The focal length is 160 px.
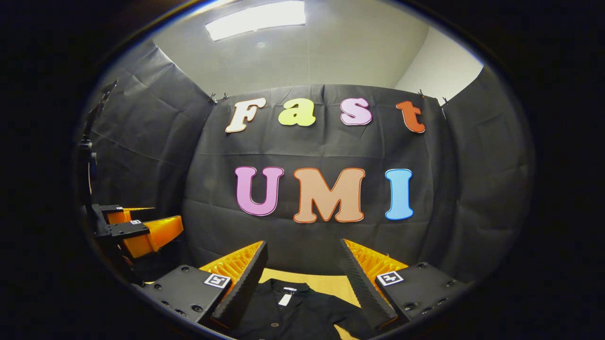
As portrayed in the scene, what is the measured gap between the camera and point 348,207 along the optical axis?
2.319 ft

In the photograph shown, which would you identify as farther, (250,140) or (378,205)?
(250,140)

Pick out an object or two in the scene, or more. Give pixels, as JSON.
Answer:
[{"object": "thin stand", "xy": [87, 156]}, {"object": "shirt", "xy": [293, 314]}]

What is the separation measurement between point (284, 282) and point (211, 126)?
1.17 m

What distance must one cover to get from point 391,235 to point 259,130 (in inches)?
38.49

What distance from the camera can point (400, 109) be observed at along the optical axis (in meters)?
0.71

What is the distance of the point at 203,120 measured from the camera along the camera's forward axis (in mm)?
911

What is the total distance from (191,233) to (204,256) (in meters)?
0.20

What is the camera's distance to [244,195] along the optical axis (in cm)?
80.0

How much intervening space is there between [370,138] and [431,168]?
41.1 centimetres

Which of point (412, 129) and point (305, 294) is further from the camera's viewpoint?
point (412, 129)

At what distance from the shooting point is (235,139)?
0.86 m

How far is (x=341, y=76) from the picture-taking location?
1.57 meters

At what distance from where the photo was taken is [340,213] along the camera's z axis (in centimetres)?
71.1

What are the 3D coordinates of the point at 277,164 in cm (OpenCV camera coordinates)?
(-11.1, -12.5, 79.9)

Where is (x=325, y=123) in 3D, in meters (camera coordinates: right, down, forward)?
(0.149, -0.391, 0.801)

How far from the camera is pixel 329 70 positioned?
1.47m

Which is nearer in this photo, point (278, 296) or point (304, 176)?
point (278, 296)
